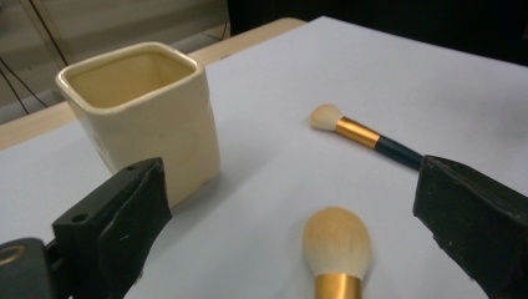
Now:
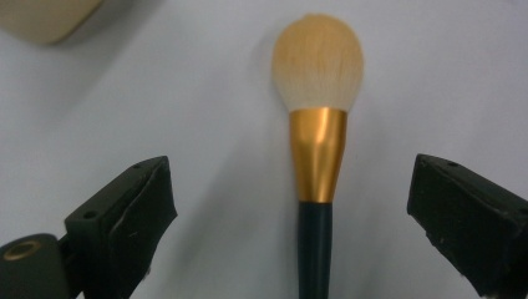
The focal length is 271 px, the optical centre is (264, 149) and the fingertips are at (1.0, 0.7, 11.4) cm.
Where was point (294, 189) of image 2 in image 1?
out of view
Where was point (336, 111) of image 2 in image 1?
[352, 278]
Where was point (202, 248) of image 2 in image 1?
out of view
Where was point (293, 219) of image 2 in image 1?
out of view
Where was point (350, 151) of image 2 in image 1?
out of view
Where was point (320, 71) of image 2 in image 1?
[337, 245]
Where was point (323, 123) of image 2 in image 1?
[342, 287]
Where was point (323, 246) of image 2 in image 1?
out of view
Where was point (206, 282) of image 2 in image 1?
out of view
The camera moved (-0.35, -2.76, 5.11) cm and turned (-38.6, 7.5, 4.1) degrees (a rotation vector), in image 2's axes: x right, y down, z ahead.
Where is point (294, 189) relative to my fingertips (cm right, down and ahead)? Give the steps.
Match in image 1: out of view, so can't triangulate
Depth by eye ≈ 14.7 cm
Right of the camera = (x - centre x) · depth / focal length = (294 - 264) · 14.7 / 271 = 1.6 cm
Down from the camera = (y - centre y) · depth / focal length = (189 - 149) · 14.7 / 271 = 2.2 cm
Offset = (right, down, depth) - fingertips = (1.6, 2.2, 14.7) - (1.0, 0.7, 11.4) = (0.6, 1.5, 3.3) cm
Between the fingers? no
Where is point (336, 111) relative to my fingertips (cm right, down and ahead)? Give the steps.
Match in image 1: (352, 278)
Lens distortion: small
Without the rotation = (352, 278) rotated by (38.6, -7.5, -4.1) degrees = (310, 80)
Disparity in y = 80 - 111 = -31 px
Pixels from centre = 80 - 149 = -69 px
Depth = (focal length · move down - pixels from centre · move ahead) / disparity = (271 · (-2.76) - (-69) · 5.11) / (-31) = (-747.96 - (-352.59)) / (-31) = -395.37 / (-31) = 12.8 cm
Right of the camera = (x - centre x) · depth / focal length = (336 - 264) · 12.8 / 271 = 3.4 cm
Down from the camera = (y - centre y) · depth / focal length = (111 - 149) · 12.8 / 271 = -1.8 cm
Offset = (right, down, depth) - fingertips = (3.4, -1.8, 12.8) - (1.0, 0.7, 11.4) = (2.4, -2.5, 1.4) cm
Between the fingers? no
